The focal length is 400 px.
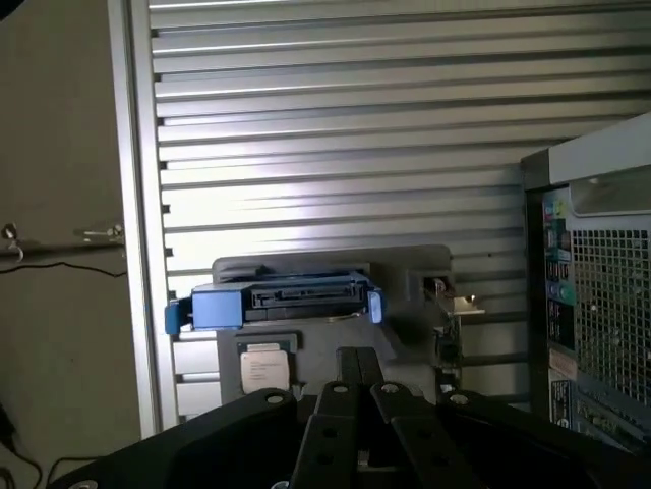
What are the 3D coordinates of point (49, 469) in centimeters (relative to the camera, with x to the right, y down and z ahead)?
(-87.2, 69.4, 125.1)

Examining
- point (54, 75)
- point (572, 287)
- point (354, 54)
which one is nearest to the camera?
point (572, 287)

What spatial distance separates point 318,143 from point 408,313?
174 mm

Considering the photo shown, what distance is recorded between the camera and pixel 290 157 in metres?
0.365

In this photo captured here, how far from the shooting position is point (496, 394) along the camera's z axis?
0.373 meters

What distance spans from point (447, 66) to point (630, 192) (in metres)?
0.189

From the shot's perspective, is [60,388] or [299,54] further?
[60,388]

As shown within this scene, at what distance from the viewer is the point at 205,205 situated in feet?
1.208

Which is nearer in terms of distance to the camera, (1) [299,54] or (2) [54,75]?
(1) [299,54]

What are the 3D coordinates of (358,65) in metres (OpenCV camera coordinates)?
(0.030, -0.166, 0.360)

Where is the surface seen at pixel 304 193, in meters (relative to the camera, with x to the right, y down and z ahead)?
(-0.019, -0.051, 0.366)

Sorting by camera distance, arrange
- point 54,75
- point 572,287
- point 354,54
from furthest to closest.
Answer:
point 54,75, point 354,54, point 572,287

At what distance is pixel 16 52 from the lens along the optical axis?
1232mm

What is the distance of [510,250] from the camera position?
36.9cm

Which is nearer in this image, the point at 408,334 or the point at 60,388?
the point at 408,334

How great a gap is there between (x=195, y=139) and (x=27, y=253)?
1.193 metres

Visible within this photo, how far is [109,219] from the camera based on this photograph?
4.069 ft

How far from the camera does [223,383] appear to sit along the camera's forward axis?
1.198 ft

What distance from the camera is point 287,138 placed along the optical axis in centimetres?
36.4

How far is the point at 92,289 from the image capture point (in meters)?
1.227

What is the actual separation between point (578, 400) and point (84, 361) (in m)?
1.338

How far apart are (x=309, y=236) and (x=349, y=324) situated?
87 mm

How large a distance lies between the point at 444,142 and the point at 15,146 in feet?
4.621
